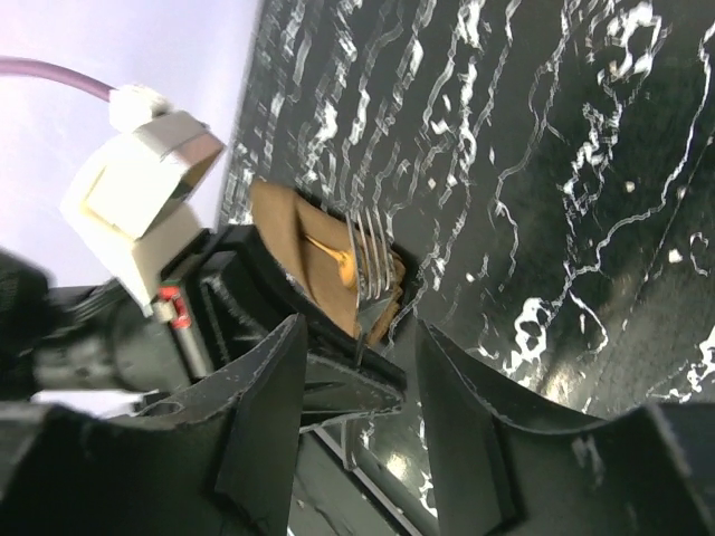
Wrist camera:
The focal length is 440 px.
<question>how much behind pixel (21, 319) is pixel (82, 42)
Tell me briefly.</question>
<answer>Something like 14.7in.</answer>
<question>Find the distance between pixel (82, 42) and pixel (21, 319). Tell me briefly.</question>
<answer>Looks like 21.0in.</answer>
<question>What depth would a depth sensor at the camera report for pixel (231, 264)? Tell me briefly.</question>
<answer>Approximately 7.5in.</answer>
